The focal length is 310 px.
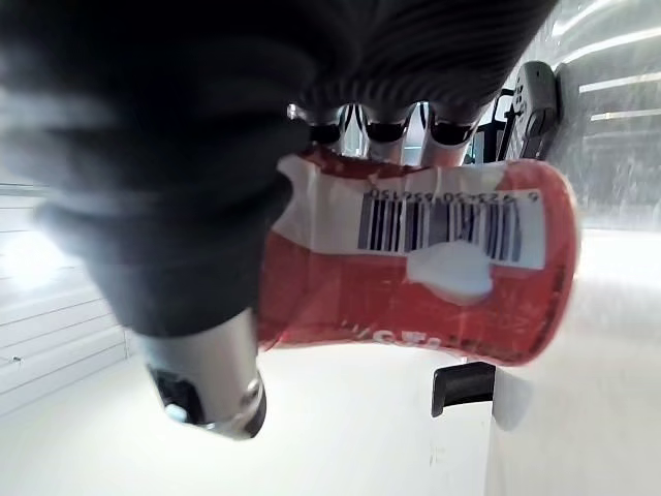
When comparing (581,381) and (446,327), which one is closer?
(446,327)

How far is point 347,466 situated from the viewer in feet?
2.869

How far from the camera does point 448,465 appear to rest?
32.51 inches

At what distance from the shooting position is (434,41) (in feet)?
0.208

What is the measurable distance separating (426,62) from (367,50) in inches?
0.60

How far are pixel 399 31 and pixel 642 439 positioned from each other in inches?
10.46

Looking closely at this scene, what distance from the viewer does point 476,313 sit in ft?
0.286

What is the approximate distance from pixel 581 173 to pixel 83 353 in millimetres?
2118

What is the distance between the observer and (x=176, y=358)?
0.222 ft

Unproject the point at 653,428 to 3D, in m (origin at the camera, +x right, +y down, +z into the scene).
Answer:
(0.192, 0.097, 0.175)

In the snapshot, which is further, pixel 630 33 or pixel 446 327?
pixel 630 33

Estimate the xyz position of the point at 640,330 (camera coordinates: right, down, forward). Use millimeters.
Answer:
(197, 43, 190)

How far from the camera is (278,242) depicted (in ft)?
0.283

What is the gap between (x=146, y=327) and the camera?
63mm

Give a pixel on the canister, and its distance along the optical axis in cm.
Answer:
(434, 279), 8.6 cm

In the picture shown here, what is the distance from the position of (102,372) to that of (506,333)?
207.7 cm

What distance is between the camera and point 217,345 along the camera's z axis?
2.68 inches

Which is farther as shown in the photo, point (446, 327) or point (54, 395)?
point (54, 395)
